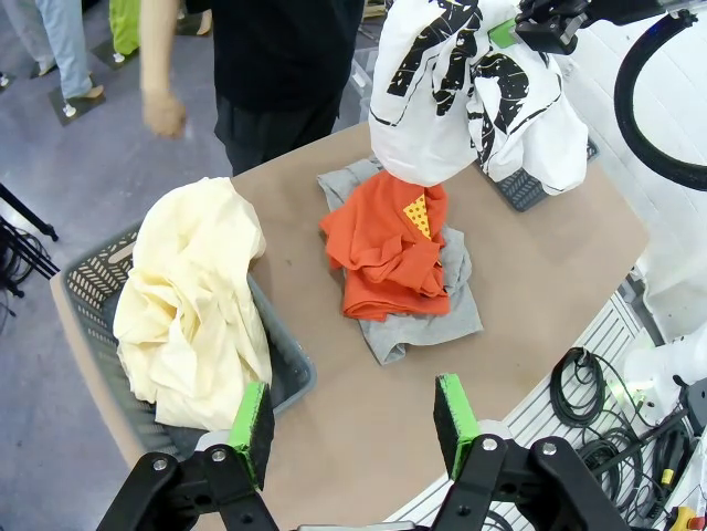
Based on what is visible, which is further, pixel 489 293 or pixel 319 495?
pixel 489 293

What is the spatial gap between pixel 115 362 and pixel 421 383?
44.3 centimetres

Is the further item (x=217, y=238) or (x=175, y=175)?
(x=175, y=175)

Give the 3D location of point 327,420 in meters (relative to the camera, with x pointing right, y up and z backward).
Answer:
(-0.034, -0.220, -0.541)

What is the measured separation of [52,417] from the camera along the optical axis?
1131mm

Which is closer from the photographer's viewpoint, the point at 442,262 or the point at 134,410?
the point at 134,410

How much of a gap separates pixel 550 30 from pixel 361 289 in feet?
1.390

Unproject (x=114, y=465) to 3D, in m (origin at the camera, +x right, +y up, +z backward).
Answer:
(-0.851, -0.712, -1.128)

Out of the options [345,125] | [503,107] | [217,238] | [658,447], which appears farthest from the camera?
[345,125]

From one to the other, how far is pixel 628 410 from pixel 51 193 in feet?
7.570

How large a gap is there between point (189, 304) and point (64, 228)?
1.466m

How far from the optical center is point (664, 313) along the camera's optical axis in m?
1.670

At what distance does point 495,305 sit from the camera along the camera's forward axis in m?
0.661

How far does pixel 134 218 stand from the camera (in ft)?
4.943

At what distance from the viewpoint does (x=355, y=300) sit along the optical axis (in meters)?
0.581

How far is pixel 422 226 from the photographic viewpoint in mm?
625

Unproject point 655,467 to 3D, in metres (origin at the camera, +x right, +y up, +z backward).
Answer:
(0.800, -0.528, -0.728)

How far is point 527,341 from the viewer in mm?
648

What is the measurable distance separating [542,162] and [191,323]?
1.387 ft

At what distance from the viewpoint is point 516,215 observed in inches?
29.57

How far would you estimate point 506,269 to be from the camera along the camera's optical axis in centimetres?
69.6

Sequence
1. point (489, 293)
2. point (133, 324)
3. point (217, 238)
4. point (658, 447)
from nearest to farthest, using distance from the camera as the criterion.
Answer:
point (133, 324)
point (217, 238)
point (489, 293)
point (658, 447)

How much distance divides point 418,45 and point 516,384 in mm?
537
